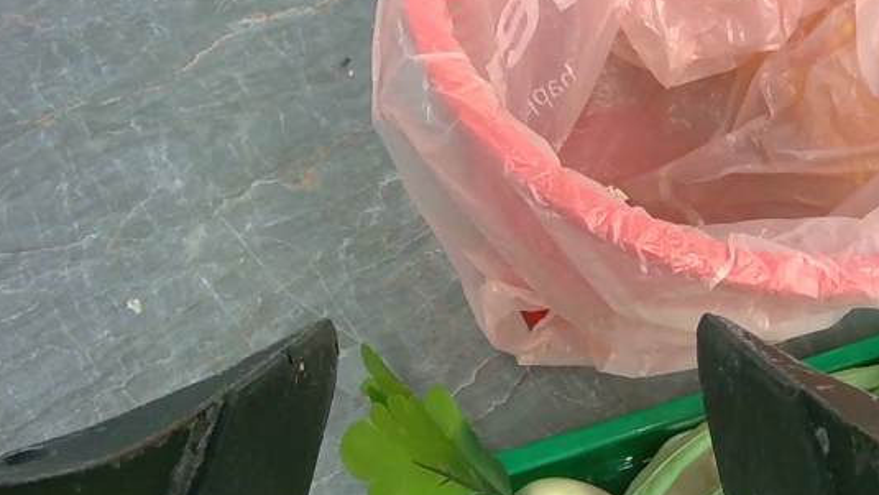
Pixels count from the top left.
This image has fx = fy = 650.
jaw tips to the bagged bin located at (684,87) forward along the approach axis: 8.2in
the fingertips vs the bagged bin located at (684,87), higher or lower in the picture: lower
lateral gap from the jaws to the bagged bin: 3.5in to the right
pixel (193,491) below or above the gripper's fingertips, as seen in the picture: below
